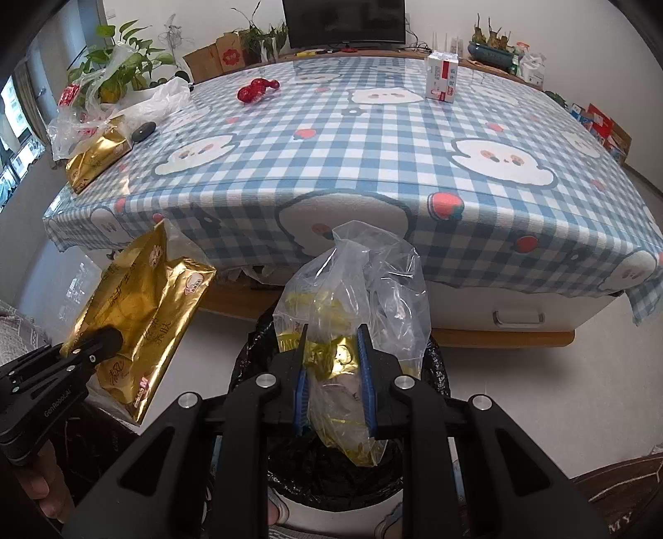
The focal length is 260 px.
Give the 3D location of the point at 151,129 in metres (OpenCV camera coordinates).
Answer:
(-0.360, -0.271, 0.340)

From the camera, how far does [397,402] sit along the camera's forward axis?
71 millimetres

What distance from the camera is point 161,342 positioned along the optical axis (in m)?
0.16

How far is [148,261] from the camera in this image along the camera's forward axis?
0.546 ft

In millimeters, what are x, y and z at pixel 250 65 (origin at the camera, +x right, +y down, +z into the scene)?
(-570, -1330, 1191)

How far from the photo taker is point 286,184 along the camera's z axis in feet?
0.60

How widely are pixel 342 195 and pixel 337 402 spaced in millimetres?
131

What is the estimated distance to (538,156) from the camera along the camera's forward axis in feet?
0.65

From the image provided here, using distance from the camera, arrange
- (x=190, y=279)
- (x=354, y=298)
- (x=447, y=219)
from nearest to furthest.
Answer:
(x=354, y=298) < (x=447, y=219) < (x=190, y=279)

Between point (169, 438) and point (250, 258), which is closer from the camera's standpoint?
point (169, 438)

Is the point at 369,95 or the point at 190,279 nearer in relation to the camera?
the point at 190,279

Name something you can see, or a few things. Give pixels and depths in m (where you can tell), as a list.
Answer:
- clear plastic bag (373,282)
- trash bin (332,477): 0.262 m

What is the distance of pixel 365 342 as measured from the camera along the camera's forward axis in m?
0.10

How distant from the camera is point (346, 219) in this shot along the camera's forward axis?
0.18m

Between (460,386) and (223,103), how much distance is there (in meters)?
0.75

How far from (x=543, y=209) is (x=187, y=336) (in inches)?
30.72

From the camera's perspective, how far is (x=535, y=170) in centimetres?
18.2

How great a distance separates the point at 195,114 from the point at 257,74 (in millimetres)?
238
